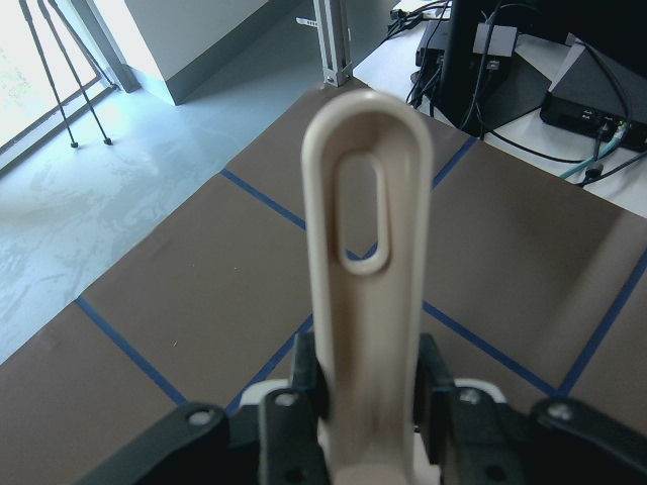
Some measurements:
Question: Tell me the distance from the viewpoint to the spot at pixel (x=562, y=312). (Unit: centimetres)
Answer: 48.1 centimetres

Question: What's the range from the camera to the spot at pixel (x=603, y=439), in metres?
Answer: 0.093 metres

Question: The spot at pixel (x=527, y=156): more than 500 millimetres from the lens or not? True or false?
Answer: True

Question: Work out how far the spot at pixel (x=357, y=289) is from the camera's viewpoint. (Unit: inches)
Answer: 5.5 inches

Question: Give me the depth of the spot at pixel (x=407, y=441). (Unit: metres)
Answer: 0.153 metres

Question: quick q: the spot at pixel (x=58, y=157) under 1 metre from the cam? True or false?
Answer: False

